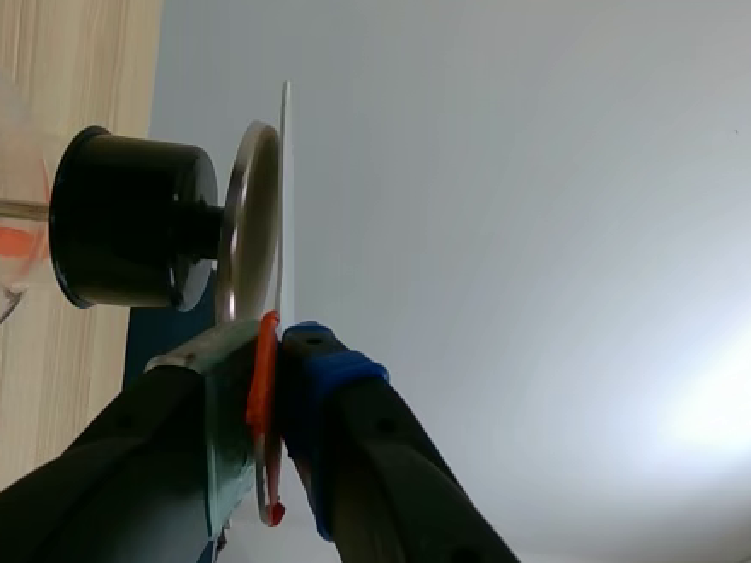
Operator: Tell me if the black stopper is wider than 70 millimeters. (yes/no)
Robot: no
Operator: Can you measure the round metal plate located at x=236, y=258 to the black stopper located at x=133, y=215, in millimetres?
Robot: 22 millimeters
